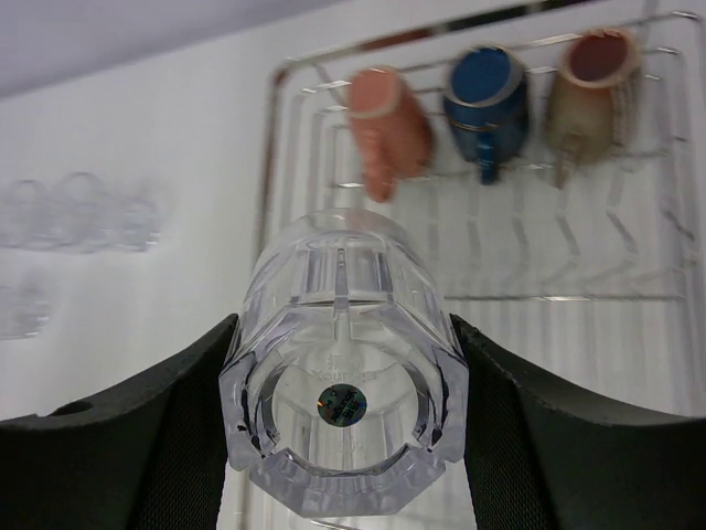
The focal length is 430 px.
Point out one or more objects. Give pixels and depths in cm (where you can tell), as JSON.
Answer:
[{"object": "clear glass tumbler", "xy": [344, 387]}, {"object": "salmon-orange mug", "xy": [388, 130], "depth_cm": 32.1}]

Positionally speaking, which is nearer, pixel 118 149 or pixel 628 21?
pixel 628 21

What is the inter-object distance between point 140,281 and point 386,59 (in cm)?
38.6

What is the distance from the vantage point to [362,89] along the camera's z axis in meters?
0.319

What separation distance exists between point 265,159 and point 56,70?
443 mm

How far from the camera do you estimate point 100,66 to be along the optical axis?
64.5 cm

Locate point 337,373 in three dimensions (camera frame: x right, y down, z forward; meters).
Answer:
(-0.004, 0.029, 0.116)

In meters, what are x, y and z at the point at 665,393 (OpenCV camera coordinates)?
(0.228, 0.092, 0.309)

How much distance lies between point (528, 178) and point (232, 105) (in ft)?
1.167

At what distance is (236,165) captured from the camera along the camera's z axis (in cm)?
50.2

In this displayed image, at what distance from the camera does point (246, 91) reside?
0.519 meters

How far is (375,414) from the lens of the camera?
0.121 meters

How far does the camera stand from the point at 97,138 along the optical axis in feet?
2.005

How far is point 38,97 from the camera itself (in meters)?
0.690

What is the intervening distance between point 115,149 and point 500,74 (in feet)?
1.719

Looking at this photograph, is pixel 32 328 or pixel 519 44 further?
pixel 32 328

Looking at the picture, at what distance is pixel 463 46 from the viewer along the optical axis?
1.375 feet

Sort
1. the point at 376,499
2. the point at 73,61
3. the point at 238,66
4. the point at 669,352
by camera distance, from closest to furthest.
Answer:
the point at 376,499 → the point at 669,352 → the point at 238,66 → the point at 73,61
